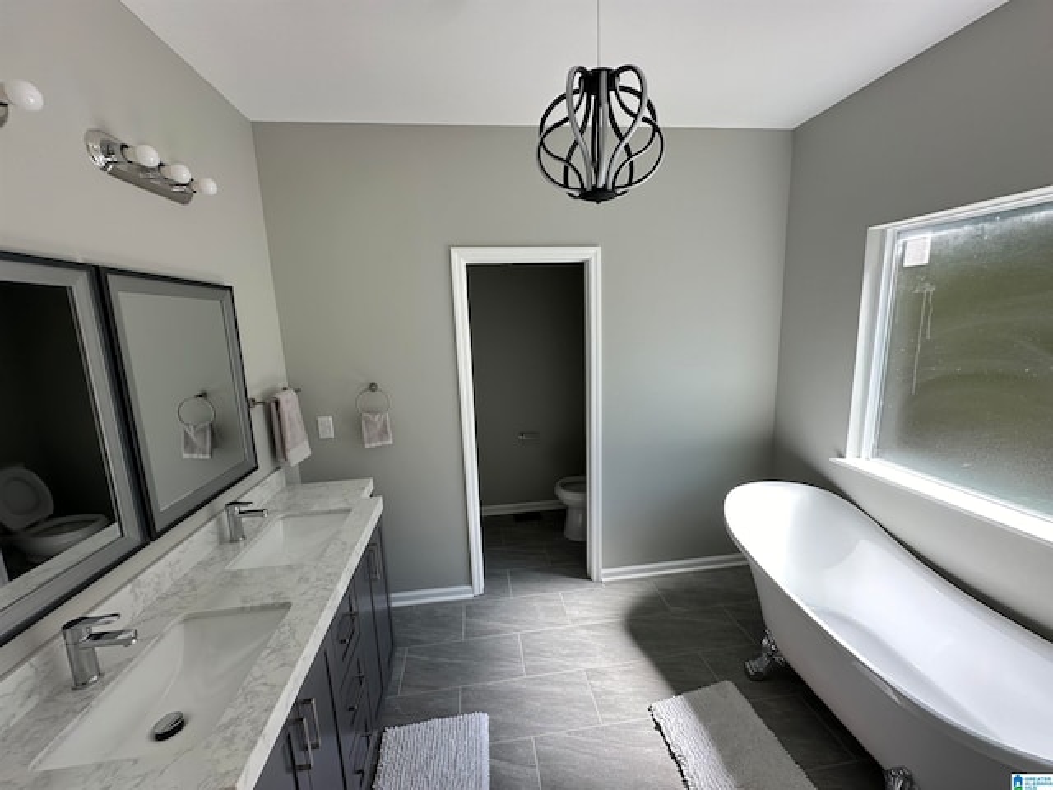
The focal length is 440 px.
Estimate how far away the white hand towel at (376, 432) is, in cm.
248.2
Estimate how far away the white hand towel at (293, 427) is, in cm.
217.2
